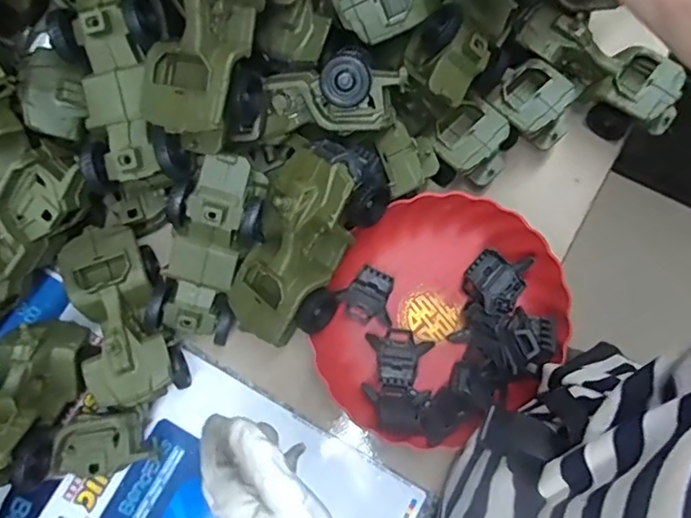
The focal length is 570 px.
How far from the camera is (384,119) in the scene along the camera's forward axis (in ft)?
1.674

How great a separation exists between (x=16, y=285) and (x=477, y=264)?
0.446 metres

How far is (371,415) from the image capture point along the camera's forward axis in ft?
1.797

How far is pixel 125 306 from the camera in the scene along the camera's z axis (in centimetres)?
56.2

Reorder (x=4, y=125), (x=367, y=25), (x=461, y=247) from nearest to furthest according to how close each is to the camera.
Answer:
(x=4, y=125), (x=367, y=25), (x=461, y=247)

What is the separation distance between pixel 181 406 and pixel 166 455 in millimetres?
49

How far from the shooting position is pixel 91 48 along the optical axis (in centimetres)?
48.5

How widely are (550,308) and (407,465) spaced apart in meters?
0.211

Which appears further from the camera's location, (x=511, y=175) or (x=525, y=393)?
(x=511, y=175)

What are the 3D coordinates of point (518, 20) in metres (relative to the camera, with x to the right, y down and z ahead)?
(0.189, -0.260, 0.621)

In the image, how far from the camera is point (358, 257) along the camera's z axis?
1.970 ft

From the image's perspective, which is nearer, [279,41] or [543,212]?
[279,41]

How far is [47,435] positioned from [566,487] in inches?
16.87

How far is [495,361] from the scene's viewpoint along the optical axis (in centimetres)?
56.8

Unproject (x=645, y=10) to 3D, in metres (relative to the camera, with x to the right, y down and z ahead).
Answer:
(0.160, -0.132, 0.304)

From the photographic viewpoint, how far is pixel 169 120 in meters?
0.458

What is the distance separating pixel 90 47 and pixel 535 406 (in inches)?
18.29

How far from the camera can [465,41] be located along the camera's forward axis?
1.741 ft

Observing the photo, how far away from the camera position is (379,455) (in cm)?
56.9

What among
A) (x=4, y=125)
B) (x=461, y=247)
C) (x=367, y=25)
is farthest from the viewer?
(x=461, y=247)

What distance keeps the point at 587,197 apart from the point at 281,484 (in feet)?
1.464

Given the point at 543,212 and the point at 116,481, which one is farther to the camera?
the point at 543,212

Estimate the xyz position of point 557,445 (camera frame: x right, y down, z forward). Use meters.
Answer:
(0.142, 0.124, 0.381)
